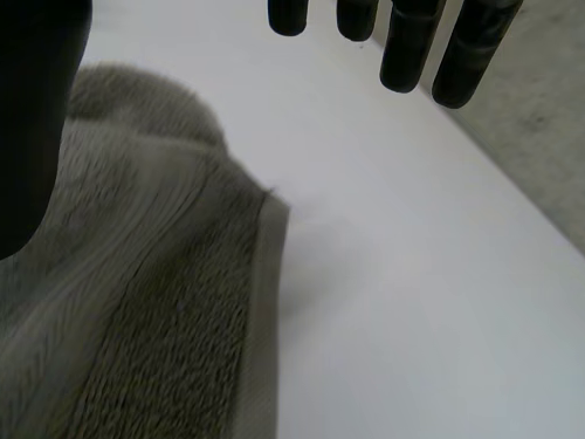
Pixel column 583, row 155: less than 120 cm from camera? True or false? True.
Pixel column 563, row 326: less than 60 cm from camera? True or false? True.
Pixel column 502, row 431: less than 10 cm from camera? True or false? False.
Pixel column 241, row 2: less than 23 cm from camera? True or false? False.
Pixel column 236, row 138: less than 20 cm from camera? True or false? False.
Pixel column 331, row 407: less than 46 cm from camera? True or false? True.
